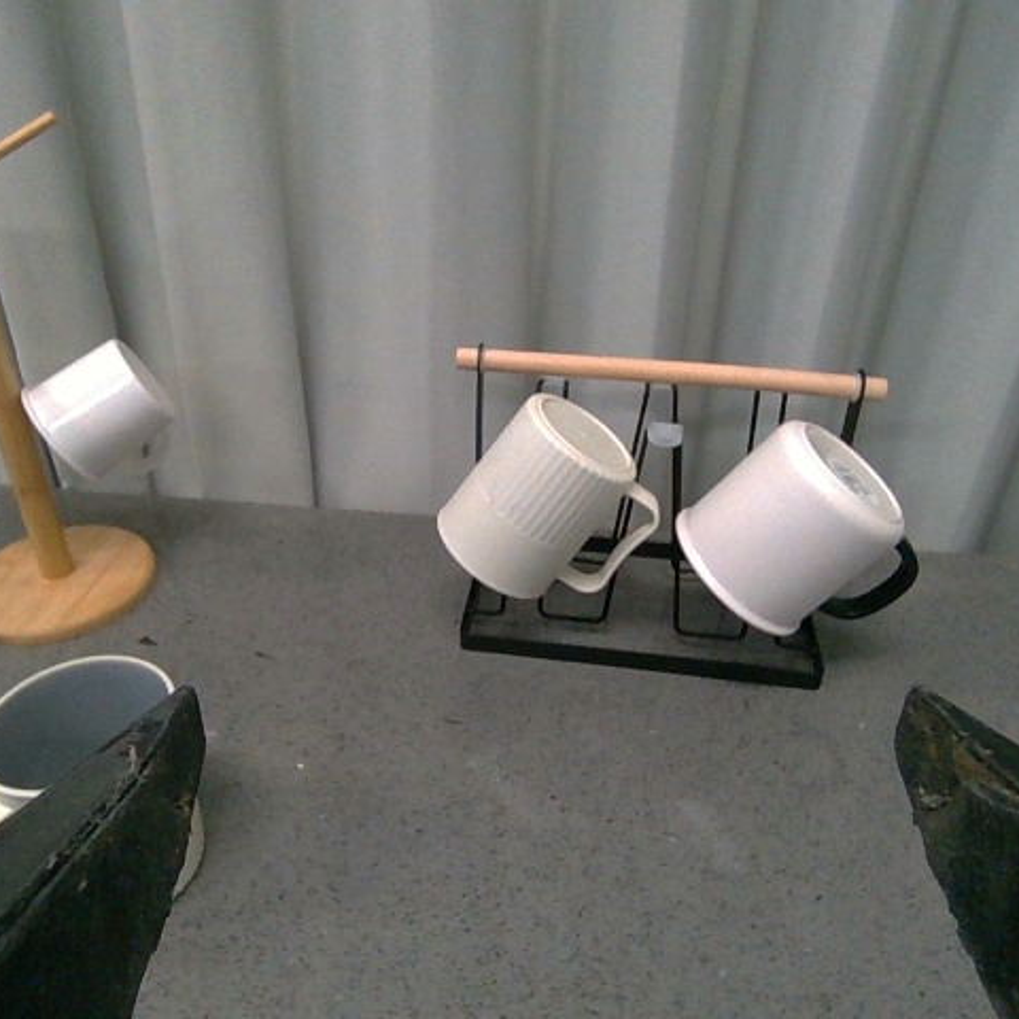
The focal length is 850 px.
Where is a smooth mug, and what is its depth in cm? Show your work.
Position in the image: (799, 519)
Edge pixels: (730, 608), (879, 476)
Apparent size = √((879 − 730)² + (608 − 476)²) = 199 px
True size ≈ 11.1 cm
Depth = focal length × true size / apparent size = 850 × 11.1 / 199 = 47.4 cm
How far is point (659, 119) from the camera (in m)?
0.52
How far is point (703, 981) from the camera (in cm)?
35.8
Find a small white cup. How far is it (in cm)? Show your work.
Position in the image: (102, 408)
Edge pixels: (53, 447), (161, 386)
Apparent size = √((161 − 53)² + (447 − 386)²) = 124 px
True size ≈ 7.6 cm
Depth = focal length × true size / apparent size = 850 × 7.6 / 124 = 52.1 cm
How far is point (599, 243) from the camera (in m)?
0.58
